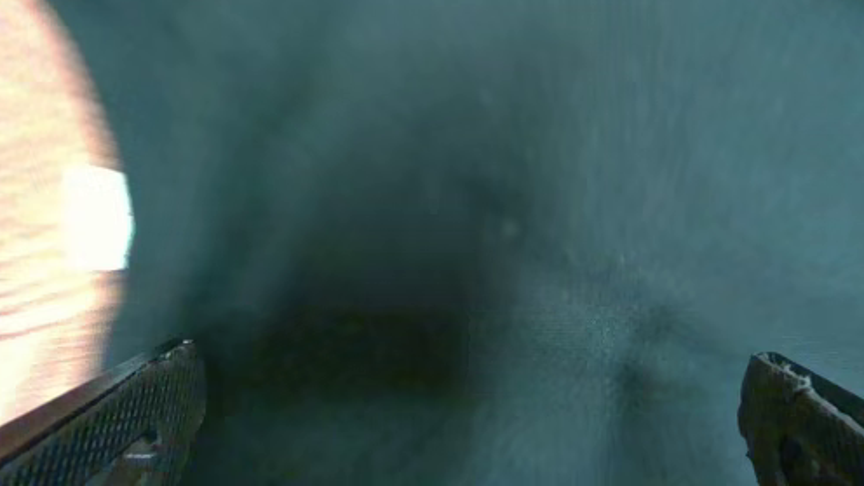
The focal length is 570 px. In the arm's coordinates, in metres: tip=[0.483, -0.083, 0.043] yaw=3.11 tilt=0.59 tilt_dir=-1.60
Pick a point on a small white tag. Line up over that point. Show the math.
Small white tag: at (98, 204)
Where the gripper would land: (472, 332)
Gap right in the image: about -0.098 m
Gap up in the image: about 0.031 m
Image right, in the arm's axes = (cos(yaw), sin(yaw)) = (cos(3.11), sin(3.11)) = (-1.000, 0.032)
Image up, in the arm's axes = (-sin(yaw), cos(yaw)) = (-0.032, -1.000)
Move = gap right * image right + gap up * image up = -0.098 * (-1.000, 0.032) + 0.031 * (-0.032, -1.000) = (0.097, -0.034) m
Target = tip + move = (0.483, -0.083) + (0.097, -0.034) = (0.580, -0.117) m
Distance to move = sqrt(0.097^2 + (-0.034)^2) = 0.103 m
Lined up to begin with (within 0.02 m)? 0.103 >= 0.02, so no
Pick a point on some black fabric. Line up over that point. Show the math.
Black fabric: at (570, 119)
Where the gripper would land: (472, 332)
Gap right in the image: about 0.026 m
Gap up in the image: about 0.056 m
Image right, in the arm's axes = (cos(yaw), sin(yaw)) = (cos(3.11), sin(3.11)) = (-1.000, 0.032)
Image up, in the arm's axes = (-sin(yaw), cos(yaw)) = (-0.032, -1.000)
Move = gap right * image right + gap up * image up = 0.026 * (-1.000, 0.032) + 0.056 * (-0.032, -1.000) = (-0.028, -0.055) m
Target = tip + move = (0.483, -0.083) + (-0.028, -0.055) = (0.455, -0.138) m
Distance to move = sqrt((-0.028)^2 + (-0.055)^2) = 0.062 m
Lined up to begin with (within 0.02 m)? 0.062 >= 0.02, so no
